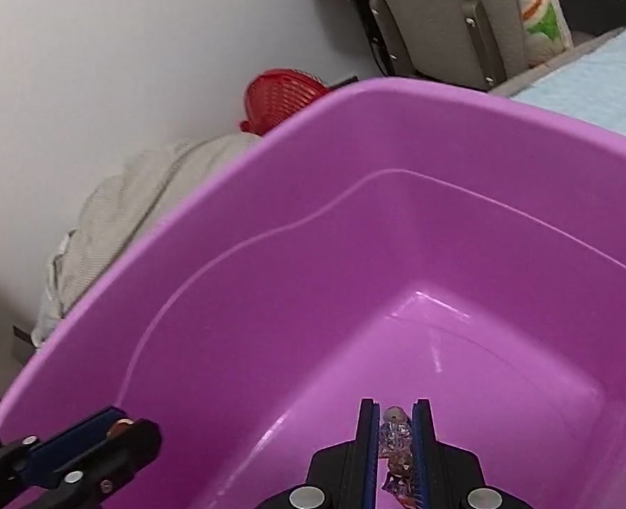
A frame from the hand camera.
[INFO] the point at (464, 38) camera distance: 0.681 m
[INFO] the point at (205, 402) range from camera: 0.285 m
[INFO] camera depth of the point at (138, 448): 0.149 m
